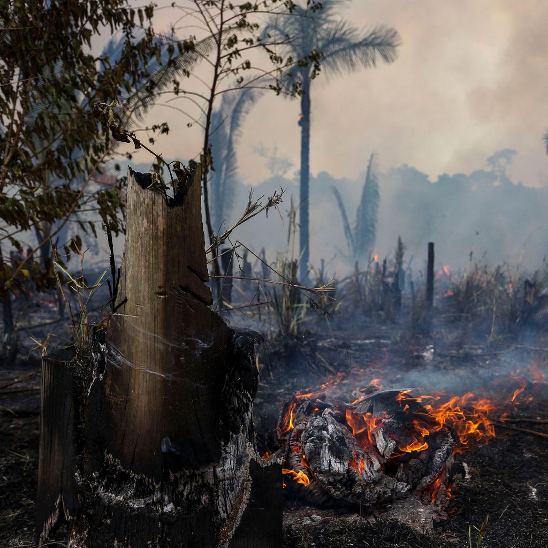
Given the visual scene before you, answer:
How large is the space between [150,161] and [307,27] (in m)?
24.5

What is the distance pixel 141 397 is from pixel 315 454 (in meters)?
1.32

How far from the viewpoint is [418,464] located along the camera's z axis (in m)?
2.81

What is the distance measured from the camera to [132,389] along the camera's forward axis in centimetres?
181

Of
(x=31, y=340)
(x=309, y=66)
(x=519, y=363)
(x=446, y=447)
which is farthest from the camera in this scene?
(x=309, y=66)

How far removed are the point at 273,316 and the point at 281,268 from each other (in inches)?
26.9

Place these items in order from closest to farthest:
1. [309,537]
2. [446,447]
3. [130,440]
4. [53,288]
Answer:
1. [130,440]
2. [309,537]
3. [446,447]
4. [53,288]

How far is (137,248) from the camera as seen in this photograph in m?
1.78

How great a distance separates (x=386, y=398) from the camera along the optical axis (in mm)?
3094

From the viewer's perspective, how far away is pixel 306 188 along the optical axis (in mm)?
14531

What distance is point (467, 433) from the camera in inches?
141

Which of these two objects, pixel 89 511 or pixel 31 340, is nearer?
pixel 89 511

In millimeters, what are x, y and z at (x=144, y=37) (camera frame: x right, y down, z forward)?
(-1103, -2016, 3969)

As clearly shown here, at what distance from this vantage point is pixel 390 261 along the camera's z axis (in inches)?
444

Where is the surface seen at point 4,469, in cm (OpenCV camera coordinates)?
(-183, 133, 316)

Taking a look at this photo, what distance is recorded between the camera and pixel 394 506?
104 inches

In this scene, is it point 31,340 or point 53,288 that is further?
point 31,340

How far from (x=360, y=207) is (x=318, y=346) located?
17.2 meters

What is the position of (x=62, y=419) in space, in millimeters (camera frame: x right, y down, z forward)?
(-847, 582, 1861)

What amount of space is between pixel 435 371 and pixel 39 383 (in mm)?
4660

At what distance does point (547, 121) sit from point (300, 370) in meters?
25.1

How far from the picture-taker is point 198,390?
184 centimetres

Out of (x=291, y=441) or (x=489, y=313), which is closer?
(x=291, y=441)
